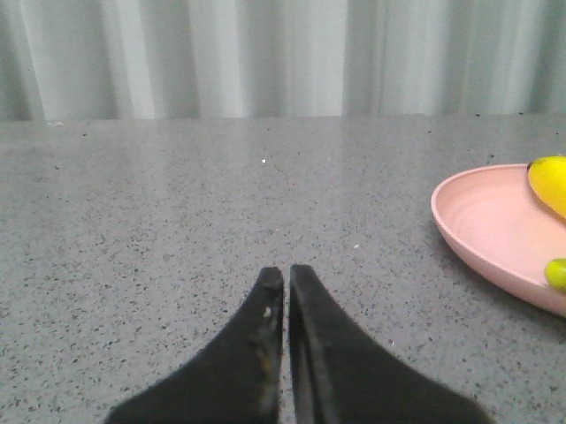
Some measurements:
Are the jaws located left of the pink plate at (490, 216) in this frame? Return a boolean.
true
Where the banana at (546, 171) currently is, that's where the pink plate at (490, 216) should go; what's the move in the camera's left/right, up/down and forward/back directions? Give it in cm. Count left and up and forward as positive.
[-3.9, +3.5, -0.8]
